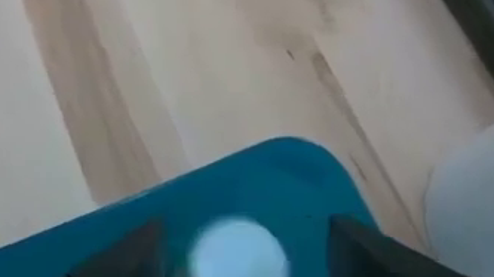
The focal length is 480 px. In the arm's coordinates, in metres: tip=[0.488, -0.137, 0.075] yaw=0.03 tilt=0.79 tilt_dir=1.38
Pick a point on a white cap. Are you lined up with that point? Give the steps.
White cap: pixel (238, 265)
Where the gripper would land, going straight down: (226, 252)
Offset right in the image ≈ 0.004 m
Offset up in the image ≈ -0.003 m
Image right, in the arm's axes = (cos(yaw), sin(yaw)) = (cos(0.03), sin(0.03)) = (1.000, 0.030)
Image up, in the arm's axes = (-sin(yaw), cos(yaw)) = (-0.030, 1.000)
Move = offset right · image right + offset up · image up = 0.004 · (1.000, 0.030) + (-0.003) · (-0.030, 1.000) = (0.004, -0.003) m
Target = tip + move = (0.488, -0.137) + (0.004, -0.003) = (0.492, -0.140) m
Distance to move = √(0.004² + (-0.003)²) = 0.005 m
Lined up (within 0.02 m)? 0.005 < 0.02, so yes
